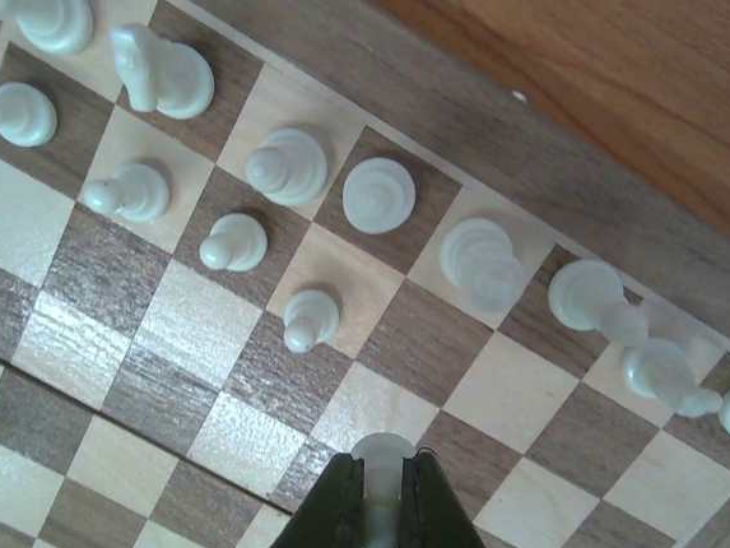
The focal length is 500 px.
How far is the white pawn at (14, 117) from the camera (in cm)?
13.3
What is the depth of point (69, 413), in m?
0.16
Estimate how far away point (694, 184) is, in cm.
15.6
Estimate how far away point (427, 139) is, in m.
0.13
